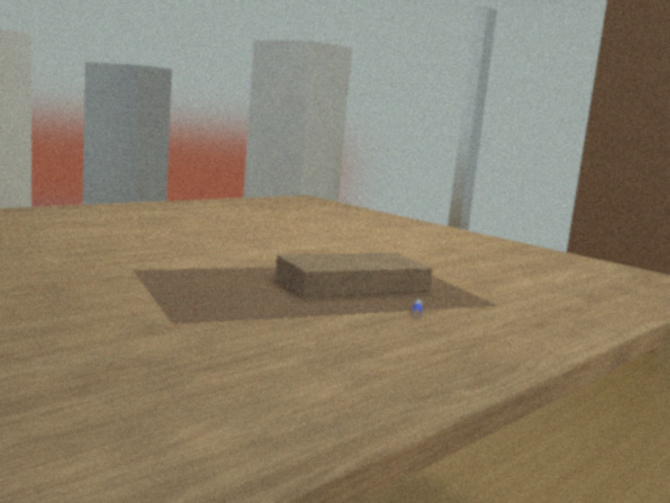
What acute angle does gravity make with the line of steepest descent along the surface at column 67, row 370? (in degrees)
90
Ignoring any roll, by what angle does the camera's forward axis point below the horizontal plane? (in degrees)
12
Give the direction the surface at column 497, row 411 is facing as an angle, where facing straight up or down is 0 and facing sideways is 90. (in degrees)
89
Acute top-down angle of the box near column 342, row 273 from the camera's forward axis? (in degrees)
62
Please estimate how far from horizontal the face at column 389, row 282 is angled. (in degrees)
90
